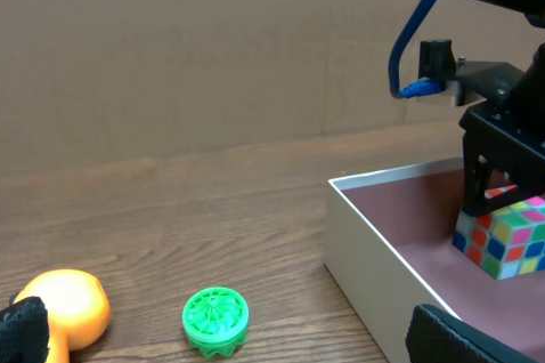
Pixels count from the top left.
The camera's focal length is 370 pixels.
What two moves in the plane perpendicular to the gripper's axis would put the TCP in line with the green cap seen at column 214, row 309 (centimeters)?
left: 1.2 centimeters and down: 14.0 centimeters
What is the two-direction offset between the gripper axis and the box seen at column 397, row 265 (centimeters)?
right: 10.3 centimeters and down: 7.3 centimeters
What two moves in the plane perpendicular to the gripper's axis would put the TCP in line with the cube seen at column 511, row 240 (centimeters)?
right: 22.6 centimeters and down: 9.8 centimeters
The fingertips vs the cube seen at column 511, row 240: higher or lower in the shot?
lower
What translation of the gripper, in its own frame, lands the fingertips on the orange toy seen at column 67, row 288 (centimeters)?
left: 12.0 centimeters, down: 11.6 centimeters and forward: 14.0 centimeters
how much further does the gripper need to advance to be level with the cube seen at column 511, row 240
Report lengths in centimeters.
17.6 centimeters
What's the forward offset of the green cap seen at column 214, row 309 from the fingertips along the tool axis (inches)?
5.6 inches
